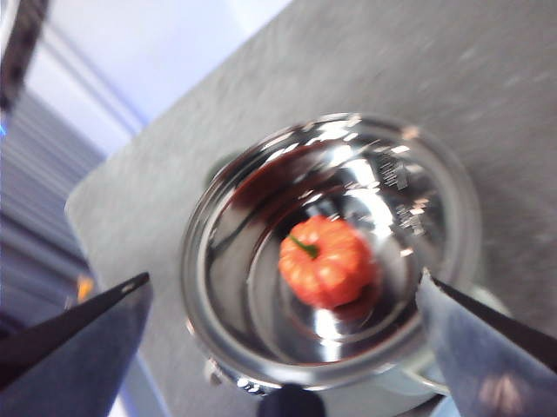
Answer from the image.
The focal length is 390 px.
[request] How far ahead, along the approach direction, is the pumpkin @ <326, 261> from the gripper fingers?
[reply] Close to 160 mm.
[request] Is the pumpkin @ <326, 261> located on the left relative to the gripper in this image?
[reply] no
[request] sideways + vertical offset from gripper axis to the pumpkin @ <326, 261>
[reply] You'd move 33 mm to the right and 81 mm down.
